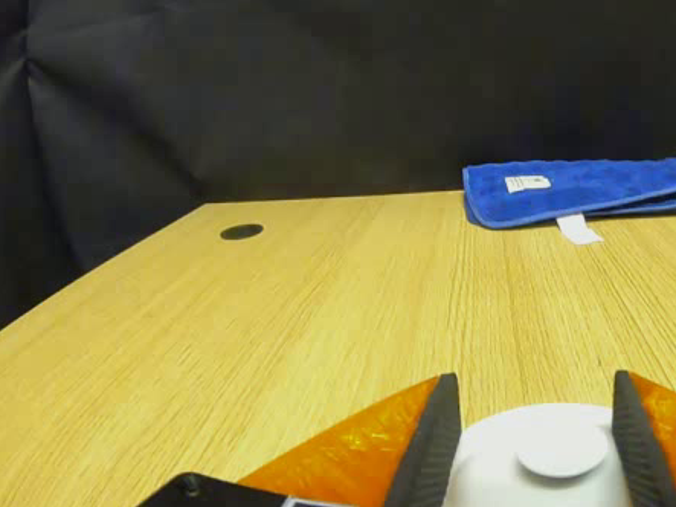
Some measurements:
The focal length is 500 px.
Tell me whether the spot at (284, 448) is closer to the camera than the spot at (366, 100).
Yes.
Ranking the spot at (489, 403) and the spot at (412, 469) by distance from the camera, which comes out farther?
The spot at (489, 403).
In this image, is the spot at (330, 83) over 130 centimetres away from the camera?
No.
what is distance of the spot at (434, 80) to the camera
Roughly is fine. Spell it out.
Fifty-five centimetres.
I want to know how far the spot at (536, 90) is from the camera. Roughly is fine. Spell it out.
Fifty-one centimetres.
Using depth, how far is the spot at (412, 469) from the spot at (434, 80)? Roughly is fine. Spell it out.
Fifty-five centimetres.
